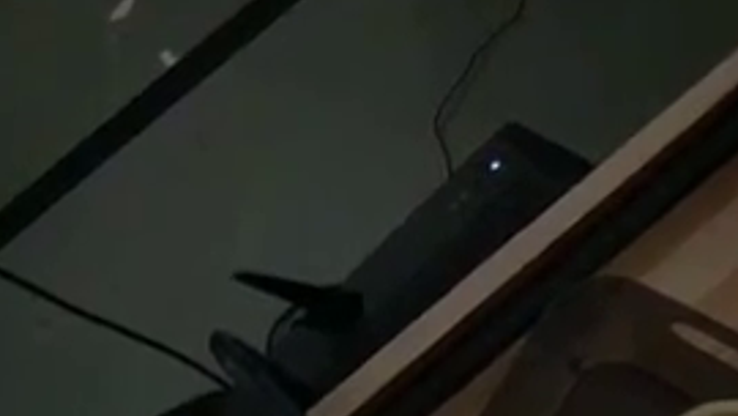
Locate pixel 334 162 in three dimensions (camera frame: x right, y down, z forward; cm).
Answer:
(-5.5, -7.3, 150.6)

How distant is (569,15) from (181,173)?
2.362 feet

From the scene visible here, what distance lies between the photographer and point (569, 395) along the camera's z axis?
396 mm

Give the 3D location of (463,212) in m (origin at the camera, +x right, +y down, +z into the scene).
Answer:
(0.090, 0.005, 0.842)

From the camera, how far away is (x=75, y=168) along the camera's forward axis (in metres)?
1.655

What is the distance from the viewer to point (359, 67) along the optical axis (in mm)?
1577

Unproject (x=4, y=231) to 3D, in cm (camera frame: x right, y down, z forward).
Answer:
(-65.9, 4.5, 163.8)

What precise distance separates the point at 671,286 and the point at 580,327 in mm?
47

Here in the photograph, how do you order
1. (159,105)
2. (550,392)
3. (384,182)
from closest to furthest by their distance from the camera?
(550,392) < (384,182) < (159,105)

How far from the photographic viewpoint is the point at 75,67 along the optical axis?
1.762m

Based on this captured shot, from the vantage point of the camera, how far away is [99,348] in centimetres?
148.0

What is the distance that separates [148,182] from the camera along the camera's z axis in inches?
62.81

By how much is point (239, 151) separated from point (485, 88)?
0.438 metres

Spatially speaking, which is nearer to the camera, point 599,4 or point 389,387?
point 389,387

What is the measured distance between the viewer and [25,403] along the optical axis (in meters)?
1.472

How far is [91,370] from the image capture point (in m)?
1.466

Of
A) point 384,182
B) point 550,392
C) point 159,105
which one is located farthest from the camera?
point 159,105

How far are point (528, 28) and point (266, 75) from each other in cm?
47.0

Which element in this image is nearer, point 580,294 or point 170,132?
point 580,294

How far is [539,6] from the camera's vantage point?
1.529 metres

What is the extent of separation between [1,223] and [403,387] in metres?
1.411

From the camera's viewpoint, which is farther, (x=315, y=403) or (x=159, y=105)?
(x=159, y=105)

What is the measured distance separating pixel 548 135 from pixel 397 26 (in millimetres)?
354
